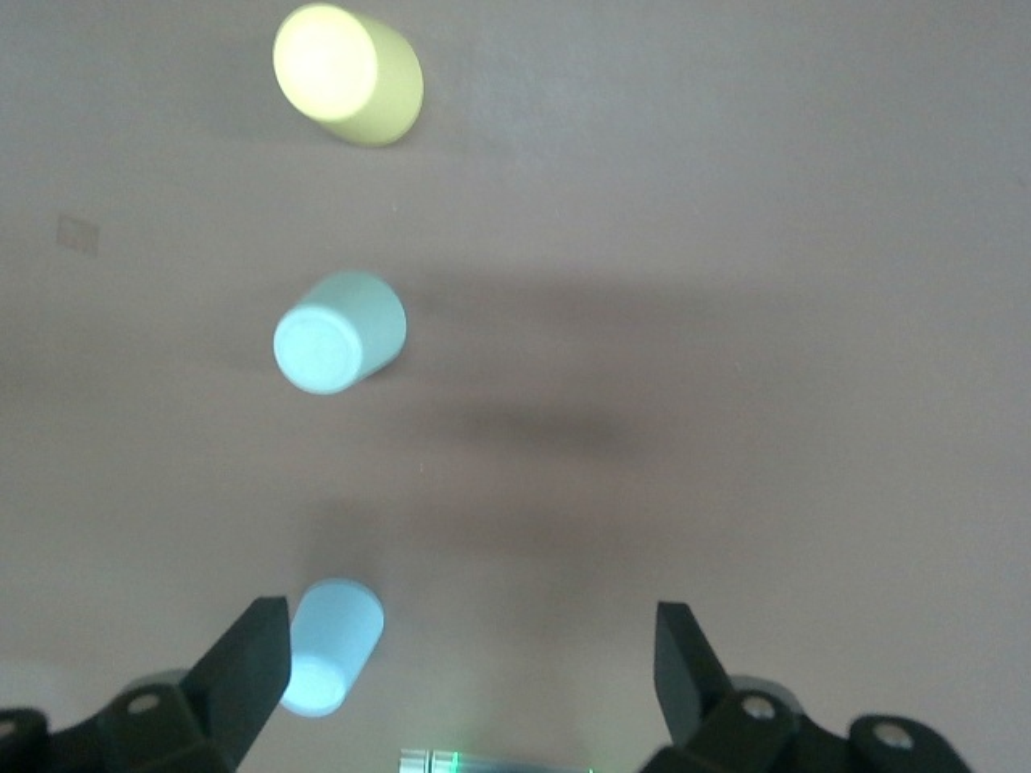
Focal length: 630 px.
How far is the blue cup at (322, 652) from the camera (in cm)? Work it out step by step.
Real span ≈ 11.2 cm
Edges: (293, 713), (358, 582)
Span in the image = √((358 - 293)² + (713 - 582)²) = 146 px
Distance = focal length · real span / span in the image = 630 · 11.2 / 146 = 48.3 cm
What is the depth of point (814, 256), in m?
0.43
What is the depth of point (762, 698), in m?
0.11
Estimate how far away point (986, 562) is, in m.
0.50
